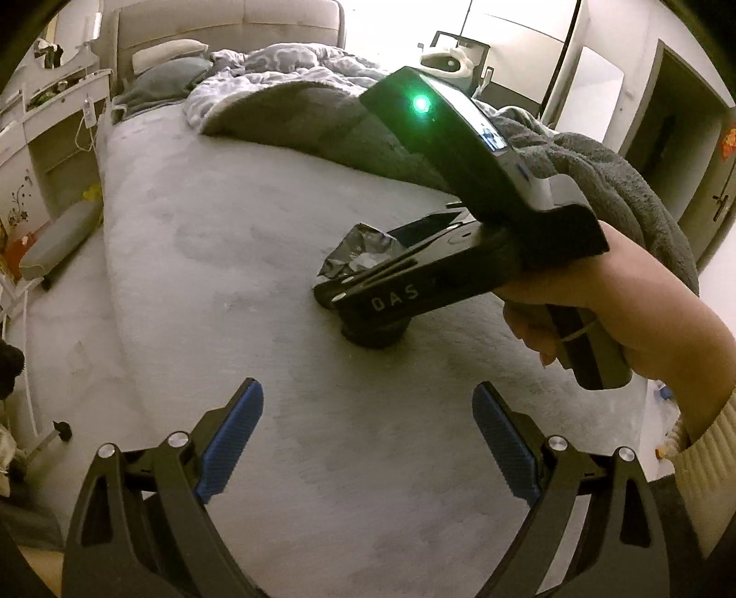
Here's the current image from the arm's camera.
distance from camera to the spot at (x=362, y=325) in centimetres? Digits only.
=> 13.6
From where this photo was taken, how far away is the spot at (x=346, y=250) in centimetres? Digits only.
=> 19.6
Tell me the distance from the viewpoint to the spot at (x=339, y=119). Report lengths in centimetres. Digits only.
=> 30.4
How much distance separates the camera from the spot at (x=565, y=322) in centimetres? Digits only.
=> 11.8
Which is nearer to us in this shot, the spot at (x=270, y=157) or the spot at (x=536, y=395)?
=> spot at (x=536, y=395)
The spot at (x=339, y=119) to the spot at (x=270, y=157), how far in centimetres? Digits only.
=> 10.3
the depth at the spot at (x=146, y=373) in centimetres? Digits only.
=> 14.2
